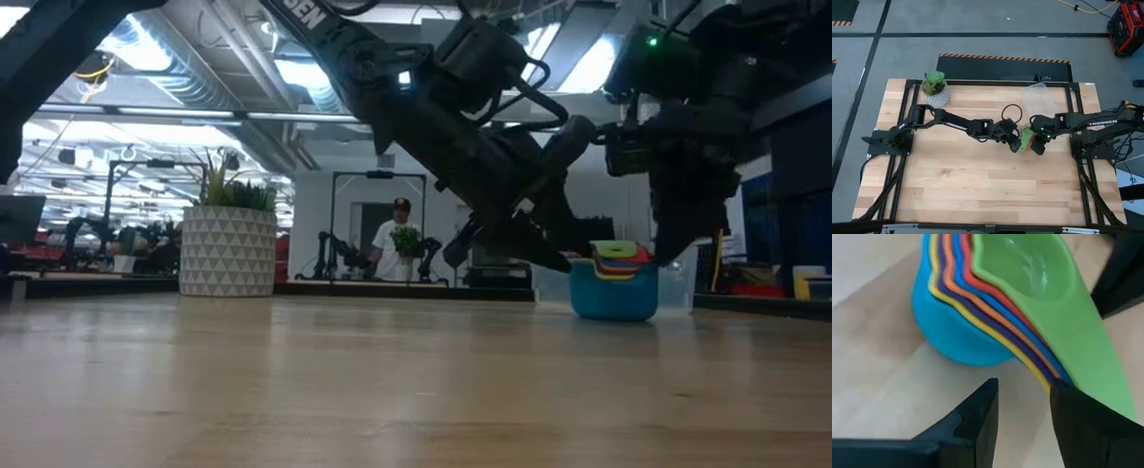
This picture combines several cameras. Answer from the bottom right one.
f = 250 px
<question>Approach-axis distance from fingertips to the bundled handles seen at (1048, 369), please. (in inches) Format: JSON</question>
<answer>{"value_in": 0.3}</answer>
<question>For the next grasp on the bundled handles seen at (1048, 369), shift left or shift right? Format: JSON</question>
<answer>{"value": "right"}</answer>
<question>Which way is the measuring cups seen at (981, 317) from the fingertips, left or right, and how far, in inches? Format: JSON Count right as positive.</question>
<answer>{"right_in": -0.7}</answer>
